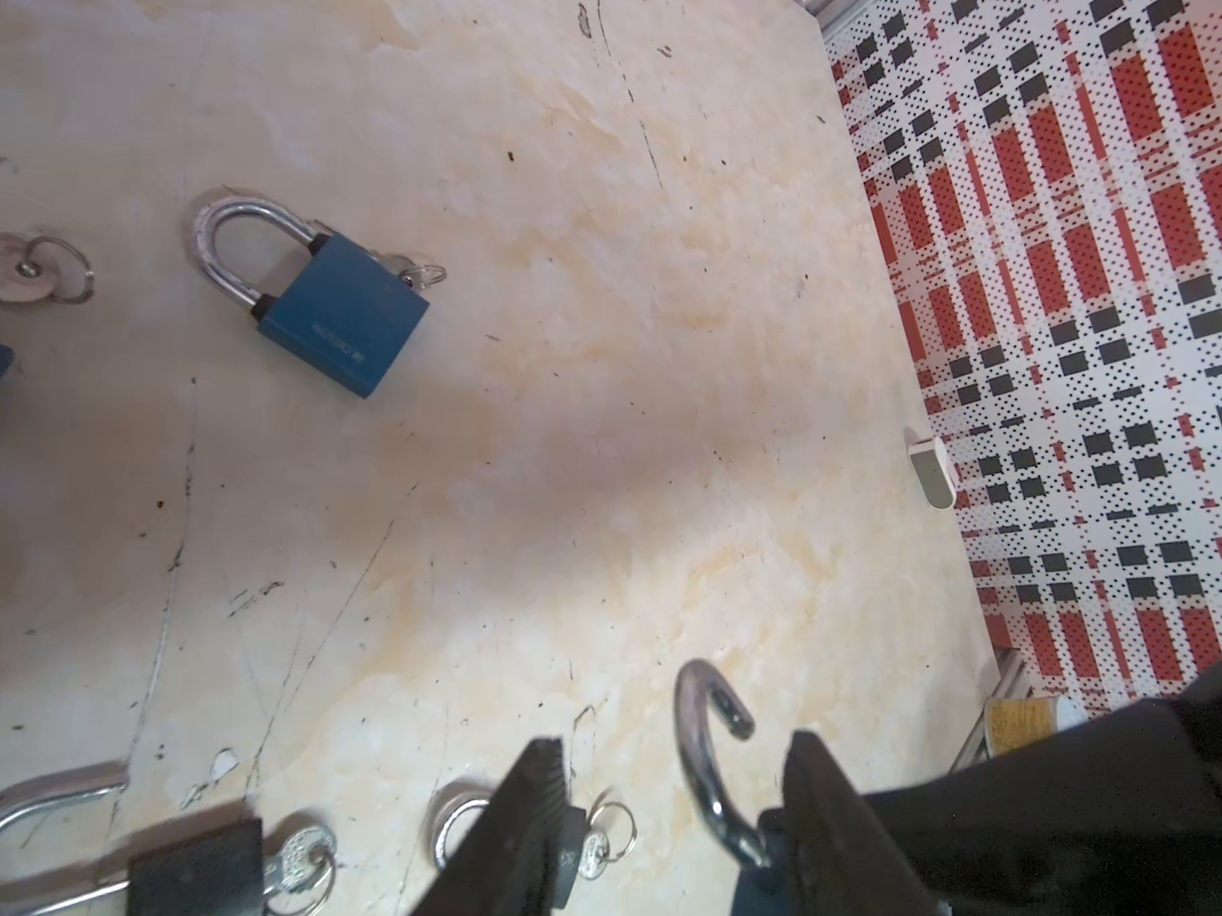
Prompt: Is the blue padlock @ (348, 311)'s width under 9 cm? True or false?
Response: true

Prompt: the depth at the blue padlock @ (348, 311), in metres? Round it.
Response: 0.20

